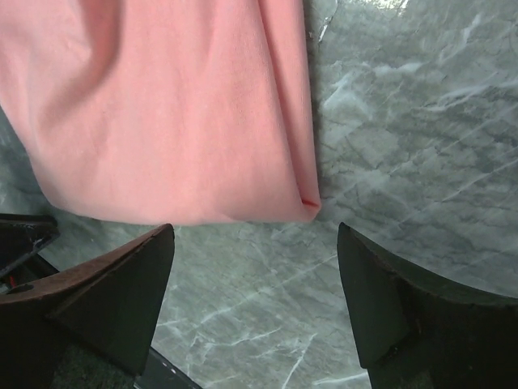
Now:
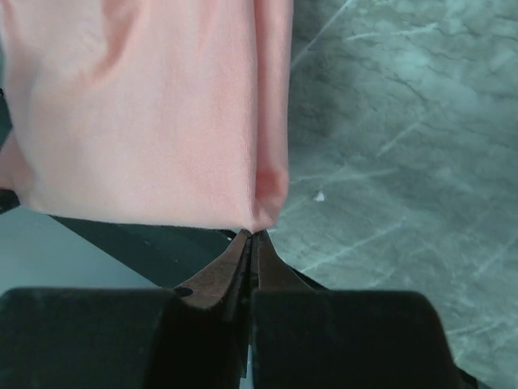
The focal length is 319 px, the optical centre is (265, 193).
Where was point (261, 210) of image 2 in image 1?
moved
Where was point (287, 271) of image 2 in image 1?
on the gripper
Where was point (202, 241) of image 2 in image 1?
out of view
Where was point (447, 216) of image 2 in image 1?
out of view
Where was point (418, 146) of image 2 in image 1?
out of view
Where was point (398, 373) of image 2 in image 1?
on the gripper
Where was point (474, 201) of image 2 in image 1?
out of view
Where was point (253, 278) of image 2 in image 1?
on the gripper
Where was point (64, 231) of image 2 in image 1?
out of view
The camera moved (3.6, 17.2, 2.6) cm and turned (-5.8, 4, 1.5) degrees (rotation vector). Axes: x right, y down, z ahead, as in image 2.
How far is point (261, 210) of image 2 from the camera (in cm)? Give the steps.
In image 1: it moved, so can't triangulate
Depth by eye ≈ 13.9 cm
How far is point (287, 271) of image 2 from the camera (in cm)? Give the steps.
In image 1: it moves with the camera, so can't triangulate
Depth by eye ≈ 8.9 cm
